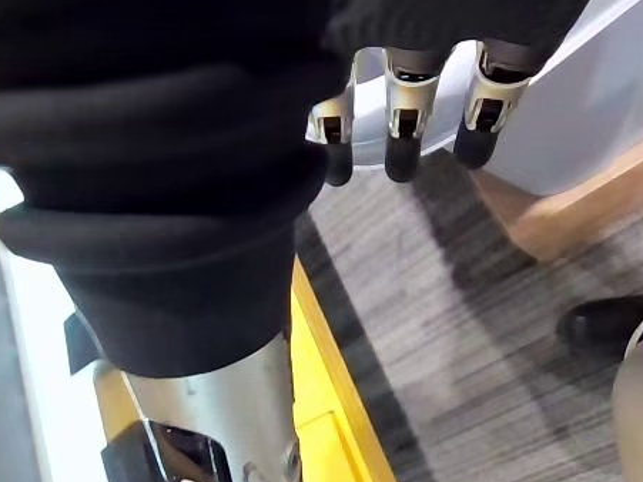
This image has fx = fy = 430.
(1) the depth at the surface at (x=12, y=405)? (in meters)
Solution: 0.945
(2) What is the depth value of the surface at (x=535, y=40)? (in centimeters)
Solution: 9.2
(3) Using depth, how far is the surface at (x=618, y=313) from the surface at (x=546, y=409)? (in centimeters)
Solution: 15.1
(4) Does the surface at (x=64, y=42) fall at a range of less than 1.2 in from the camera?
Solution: No.
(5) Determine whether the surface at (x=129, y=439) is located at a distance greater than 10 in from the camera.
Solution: Yes.
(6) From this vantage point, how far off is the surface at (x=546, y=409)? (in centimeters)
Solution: 54.0
